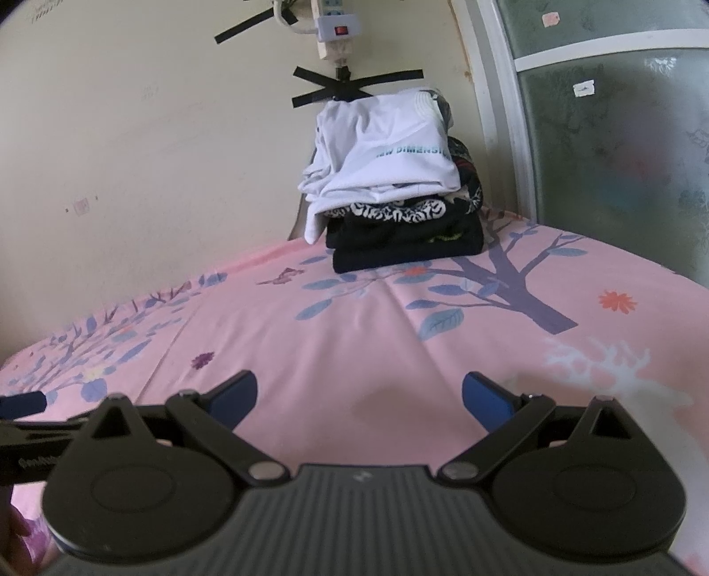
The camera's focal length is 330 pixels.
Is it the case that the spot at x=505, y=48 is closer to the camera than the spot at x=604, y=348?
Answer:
no
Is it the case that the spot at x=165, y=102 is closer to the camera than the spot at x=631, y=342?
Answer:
no
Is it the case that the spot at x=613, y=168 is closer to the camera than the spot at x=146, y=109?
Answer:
yes
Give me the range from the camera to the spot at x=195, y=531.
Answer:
3.7 cm
